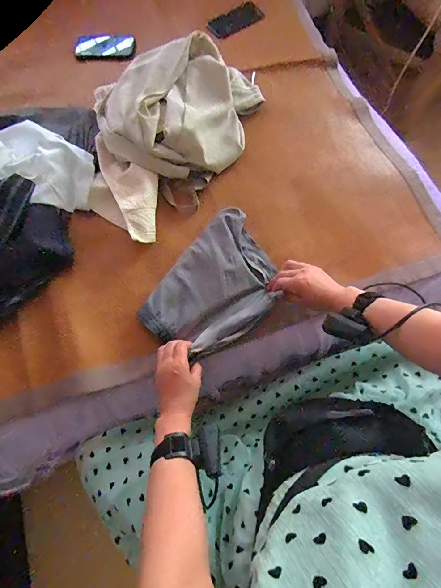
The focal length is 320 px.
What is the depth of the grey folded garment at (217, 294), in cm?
61.8
